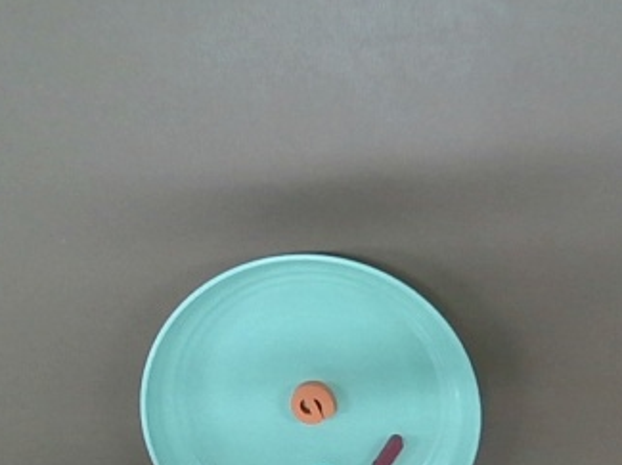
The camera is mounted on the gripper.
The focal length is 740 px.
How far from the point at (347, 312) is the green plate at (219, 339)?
About 0.077 m apart.
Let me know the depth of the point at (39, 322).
Looks like 0.453 m.
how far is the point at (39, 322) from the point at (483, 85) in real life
Approximately 0.291 m.
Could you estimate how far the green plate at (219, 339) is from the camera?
0.439 m or so.
